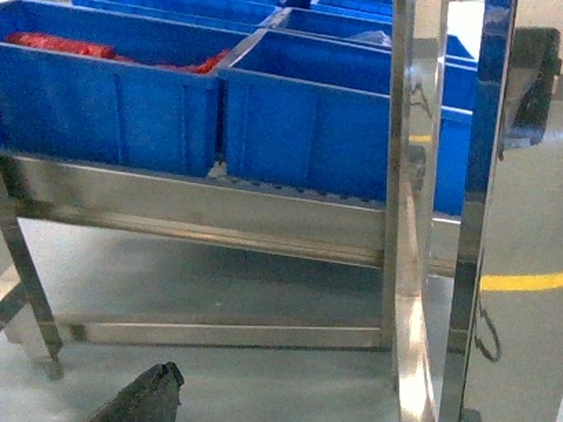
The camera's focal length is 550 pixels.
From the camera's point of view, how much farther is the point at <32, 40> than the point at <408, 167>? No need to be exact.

40 cm

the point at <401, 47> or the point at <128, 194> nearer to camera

the point at <401, 47>

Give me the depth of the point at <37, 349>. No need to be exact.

90 cm

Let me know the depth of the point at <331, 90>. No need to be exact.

82 cm

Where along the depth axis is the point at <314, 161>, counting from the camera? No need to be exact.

88 cm

